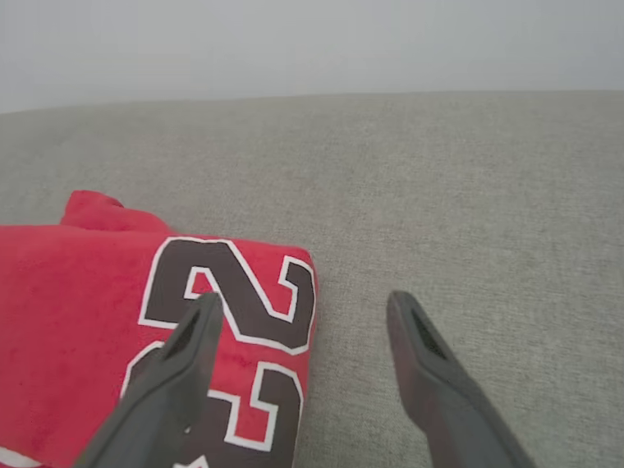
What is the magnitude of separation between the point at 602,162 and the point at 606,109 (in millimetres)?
80

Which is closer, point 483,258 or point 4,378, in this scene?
point 4,378

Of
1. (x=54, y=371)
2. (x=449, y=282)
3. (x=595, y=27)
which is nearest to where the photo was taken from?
(x=54, y=371)

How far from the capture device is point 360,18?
50.1cm

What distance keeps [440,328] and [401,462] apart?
0.212 feet

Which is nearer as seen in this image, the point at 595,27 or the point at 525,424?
the point at 525,424

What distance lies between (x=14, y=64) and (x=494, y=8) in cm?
74.2

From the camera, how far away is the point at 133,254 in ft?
0.602

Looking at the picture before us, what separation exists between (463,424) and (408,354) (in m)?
0.020

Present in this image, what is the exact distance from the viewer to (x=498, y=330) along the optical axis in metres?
0.200

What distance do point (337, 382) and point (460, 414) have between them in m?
0.126

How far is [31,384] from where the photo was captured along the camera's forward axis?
172mm

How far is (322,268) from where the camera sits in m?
0.238

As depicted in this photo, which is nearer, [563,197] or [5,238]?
[5,238]

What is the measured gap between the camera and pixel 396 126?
337 mm

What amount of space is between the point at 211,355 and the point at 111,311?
4.26 inches

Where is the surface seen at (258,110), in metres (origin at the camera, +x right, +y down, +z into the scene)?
(-0.052, -0.121, 0.395)

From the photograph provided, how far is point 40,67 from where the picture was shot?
0.651 meters

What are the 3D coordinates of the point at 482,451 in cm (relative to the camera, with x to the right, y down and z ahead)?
(2.8, 3.6, 6.8)

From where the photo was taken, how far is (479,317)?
20.5cm

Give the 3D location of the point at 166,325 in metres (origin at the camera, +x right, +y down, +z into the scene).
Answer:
(-0.061, 0.039, 0.168)

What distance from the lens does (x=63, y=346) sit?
0.571 feet

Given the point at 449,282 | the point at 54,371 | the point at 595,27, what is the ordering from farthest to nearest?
the point at 595,27
the point at 449,282
the point at 54,371
